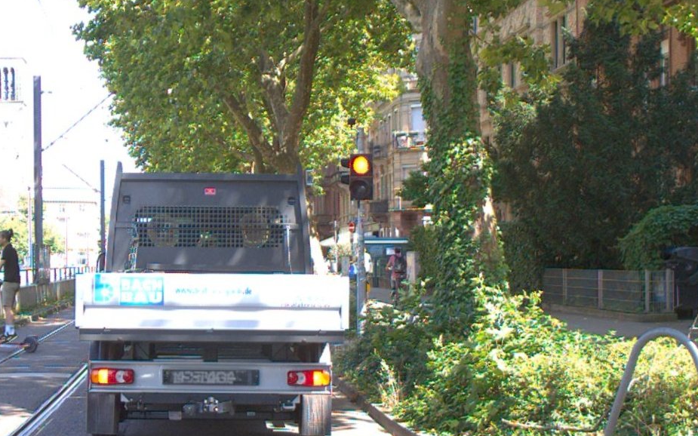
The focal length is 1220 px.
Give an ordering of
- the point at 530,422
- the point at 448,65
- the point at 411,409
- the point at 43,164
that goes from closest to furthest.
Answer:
1. the point at 530,422
2. the point at 411,409
3. the point at 448,65
4. the point at 43,164

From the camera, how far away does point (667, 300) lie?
2607cm

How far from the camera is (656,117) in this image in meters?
29.7

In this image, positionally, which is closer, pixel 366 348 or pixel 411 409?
pixel 411 409

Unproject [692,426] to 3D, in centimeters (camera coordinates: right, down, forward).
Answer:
(236, 138, 870)

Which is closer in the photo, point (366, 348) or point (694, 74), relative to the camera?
point (366, 348)

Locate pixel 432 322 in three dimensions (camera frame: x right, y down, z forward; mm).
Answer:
(907, 1100, 13593)

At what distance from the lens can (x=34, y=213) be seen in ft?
123

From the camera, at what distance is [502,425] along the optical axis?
9.72 meters

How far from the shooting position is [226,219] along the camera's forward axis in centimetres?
1158

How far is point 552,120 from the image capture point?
102 ft

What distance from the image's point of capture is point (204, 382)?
949cm

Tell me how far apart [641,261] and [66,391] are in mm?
16119

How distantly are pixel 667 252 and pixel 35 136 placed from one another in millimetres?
20074

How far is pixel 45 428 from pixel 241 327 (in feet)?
8.91

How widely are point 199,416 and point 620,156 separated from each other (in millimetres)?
20788

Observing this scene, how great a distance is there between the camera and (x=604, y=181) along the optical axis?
94.7ft

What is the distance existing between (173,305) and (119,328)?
0.44 metres

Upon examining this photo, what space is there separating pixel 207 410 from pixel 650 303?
19465 millimetres

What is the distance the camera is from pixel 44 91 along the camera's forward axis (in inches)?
1498

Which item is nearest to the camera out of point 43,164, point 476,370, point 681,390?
point 681,390

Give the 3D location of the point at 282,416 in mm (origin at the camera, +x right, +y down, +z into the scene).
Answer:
(-568, 1620, 10405)

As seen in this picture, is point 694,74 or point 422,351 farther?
point 694,74
